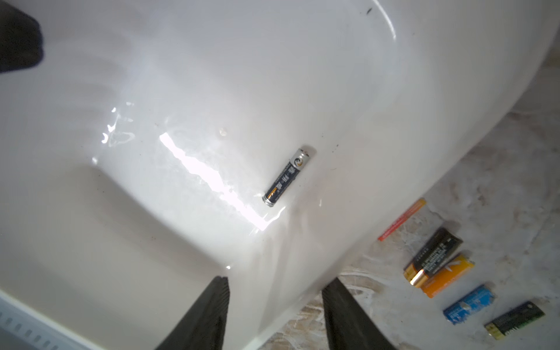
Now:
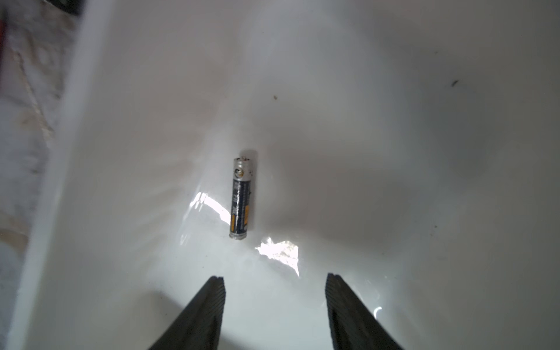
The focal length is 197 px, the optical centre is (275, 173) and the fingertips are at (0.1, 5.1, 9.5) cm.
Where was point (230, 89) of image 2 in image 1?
out of view
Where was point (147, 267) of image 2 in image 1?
[87, 143]
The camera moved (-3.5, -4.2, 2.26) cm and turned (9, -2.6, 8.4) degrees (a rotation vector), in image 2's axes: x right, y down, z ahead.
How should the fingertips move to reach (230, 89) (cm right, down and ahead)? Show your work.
Same point in image 1: out of view, so can't triangulate
Estimated depth ~ 10.6 cm
Right of the camera ~ -2.4 cm
Down from the camera ~ -4.3 cm
From the fingertips = (right, down, depth) - fingertips = (-2.4, -4.3, 10.6) - (0.1, 5.1, 9.5) = (-2.5, -9.4, 1.1) cm
Would closing now pinch that exact spot? no
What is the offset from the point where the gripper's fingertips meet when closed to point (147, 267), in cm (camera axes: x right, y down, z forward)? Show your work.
Same point in image 1: (87, 143)
Lens distortion: small, but non-square pixels can throw off triangulation
Estimated depth ~ 13.3 cm
Right of the camera ~ -8.7 cm
Down from the camera ~ 5.9 cm
From the fingertips = (right, down, depth) - fingertips = (-8.7, 5.9, 13.3) - (0.1, 5.1, 9.5) = (-8.8, 0.8, 3.8) cm
Would closing now pinch that exact spot? no
